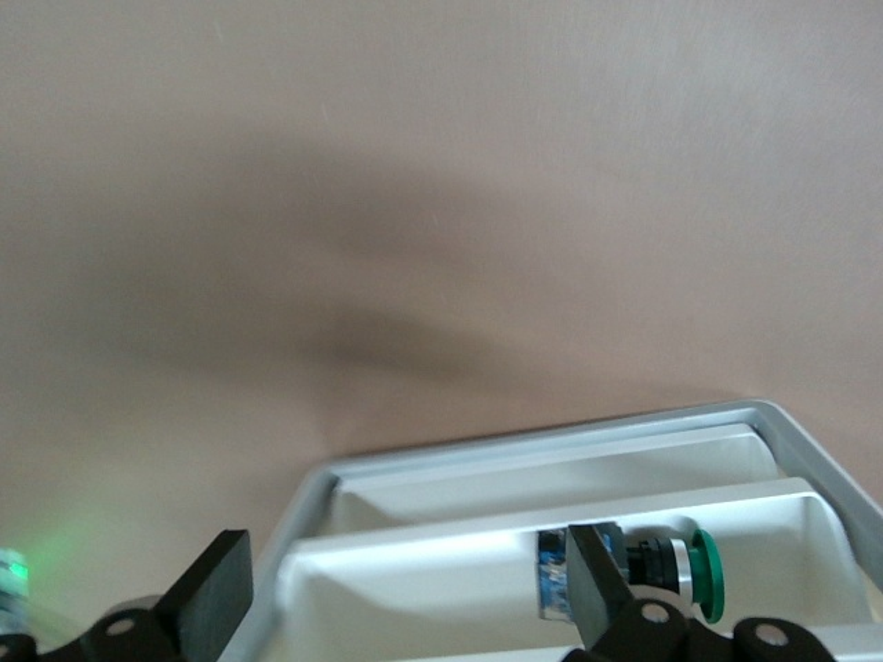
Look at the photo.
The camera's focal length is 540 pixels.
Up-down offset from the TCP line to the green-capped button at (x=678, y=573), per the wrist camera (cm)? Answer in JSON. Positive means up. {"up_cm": -4.8}
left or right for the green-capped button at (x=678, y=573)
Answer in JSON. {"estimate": "right"}
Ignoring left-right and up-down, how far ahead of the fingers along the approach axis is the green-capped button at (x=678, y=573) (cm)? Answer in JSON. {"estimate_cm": 6.6}
